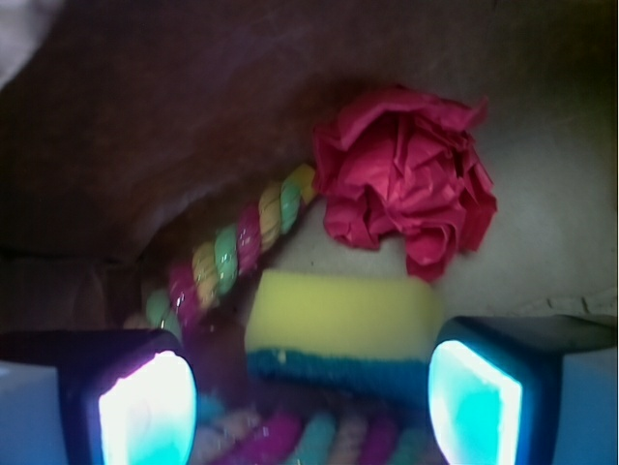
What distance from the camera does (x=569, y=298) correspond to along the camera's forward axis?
103 millimetres

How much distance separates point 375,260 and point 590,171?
8.6cm

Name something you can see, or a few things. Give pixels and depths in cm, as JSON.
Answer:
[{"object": "paper bag", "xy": [146, 116], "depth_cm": 8.8}, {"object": "red paper", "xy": [406, 178], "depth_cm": 8.3}]

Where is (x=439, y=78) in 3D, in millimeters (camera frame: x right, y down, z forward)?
(50, -54, 106)

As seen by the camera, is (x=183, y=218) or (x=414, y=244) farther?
(x=183, y=218)

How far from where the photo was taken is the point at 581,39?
9.8cm

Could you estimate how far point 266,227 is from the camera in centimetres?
11.1

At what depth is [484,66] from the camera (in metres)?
0.105

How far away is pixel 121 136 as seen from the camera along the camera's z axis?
0.284ft

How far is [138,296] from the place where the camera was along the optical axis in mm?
126

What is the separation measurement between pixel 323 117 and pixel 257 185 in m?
0.036

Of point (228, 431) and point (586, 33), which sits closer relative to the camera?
point (228, 431)

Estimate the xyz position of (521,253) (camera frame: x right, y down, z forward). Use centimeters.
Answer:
(8.2, 0.6, 11.0)

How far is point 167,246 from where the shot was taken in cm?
12.9

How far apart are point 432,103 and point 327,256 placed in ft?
0.218

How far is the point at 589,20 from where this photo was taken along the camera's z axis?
92mm

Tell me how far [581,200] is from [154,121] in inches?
5.80

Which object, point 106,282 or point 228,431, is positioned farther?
point 106,282
